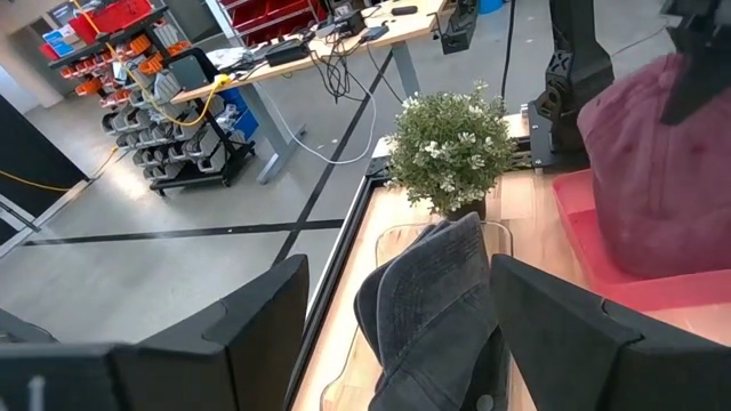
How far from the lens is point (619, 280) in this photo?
434 millimetres

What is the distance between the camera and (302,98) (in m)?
4.102

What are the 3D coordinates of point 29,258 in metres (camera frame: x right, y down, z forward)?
(-3.308, 0.487, 3.564)

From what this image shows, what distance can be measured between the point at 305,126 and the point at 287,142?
0.398 meters

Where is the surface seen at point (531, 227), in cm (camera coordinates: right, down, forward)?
(24.5, 2.9, 55.2)

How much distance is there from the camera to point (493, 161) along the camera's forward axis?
467 millimetres

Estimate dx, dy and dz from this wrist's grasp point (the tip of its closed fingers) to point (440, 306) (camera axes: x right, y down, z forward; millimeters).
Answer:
(57, 73, 237)

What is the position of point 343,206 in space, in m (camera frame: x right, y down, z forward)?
(-0.161, -0.017, 2.357)

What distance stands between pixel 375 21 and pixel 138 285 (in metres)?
2.304

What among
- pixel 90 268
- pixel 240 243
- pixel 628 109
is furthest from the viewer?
pixel 90 268

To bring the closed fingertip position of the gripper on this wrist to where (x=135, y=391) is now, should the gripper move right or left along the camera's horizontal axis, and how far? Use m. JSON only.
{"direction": "left", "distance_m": 0.035}

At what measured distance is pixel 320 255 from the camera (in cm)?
208.2

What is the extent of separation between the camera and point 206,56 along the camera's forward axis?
2.488m

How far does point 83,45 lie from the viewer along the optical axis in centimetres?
245.6

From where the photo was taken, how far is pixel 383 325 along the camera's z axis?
1.112 feet

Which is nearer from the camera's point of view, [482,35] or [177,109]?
[177,109]

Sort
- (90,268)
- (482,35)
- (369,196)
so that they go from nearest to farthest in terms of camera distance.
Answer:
1. (369,196)
2. (90,268)
3. (482,35)

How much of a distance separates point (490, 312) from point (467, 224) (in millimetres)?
87

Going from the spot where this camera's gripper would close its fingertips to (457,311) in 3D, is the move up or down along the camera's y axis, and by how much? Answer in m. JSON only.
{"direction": "down", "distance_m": 0.078}

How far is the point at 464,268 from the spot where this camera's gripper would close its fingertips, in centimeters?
26.3

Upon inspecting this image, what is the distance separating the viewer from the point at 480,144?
0.460 metres

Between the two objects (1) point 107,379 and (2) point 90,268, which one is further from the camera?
(2) point 90,268

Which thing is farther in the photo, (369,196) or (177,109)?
(177,109)

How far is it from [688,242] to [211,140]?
10.755 feet

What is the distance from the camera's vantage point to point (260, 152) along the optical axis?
11.430 feet

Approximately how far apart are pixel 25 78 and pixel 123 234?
324.6 centimetres

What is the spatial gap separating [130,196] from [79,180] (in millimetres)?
1156
